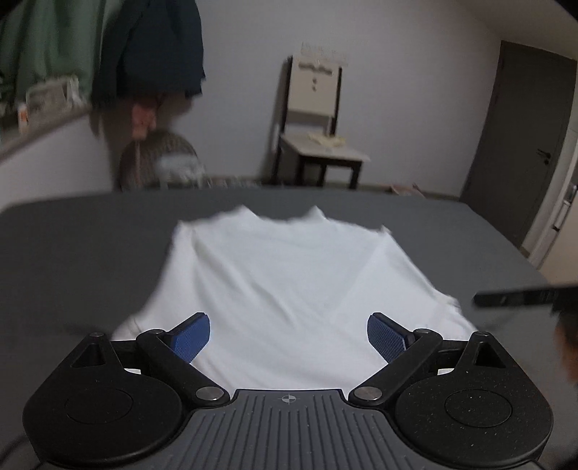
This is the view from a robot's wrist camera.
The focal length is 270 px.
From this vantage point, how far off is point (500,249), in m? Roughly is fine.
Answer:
Close to 0.56 meters.
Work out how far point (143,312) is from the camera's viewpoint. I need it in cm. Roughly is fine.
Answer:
I'd say 25 centimeters.
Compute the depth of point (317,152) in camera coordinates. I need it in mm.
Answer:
Maybe 1217 millimeters.
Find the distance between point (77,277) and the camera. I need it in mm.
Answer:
265 millimeters.
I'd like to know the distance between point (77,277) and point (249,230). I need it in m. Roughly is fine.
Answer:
~0.27 meters
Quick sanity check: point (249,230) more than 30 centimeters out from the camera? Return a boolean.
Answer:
True
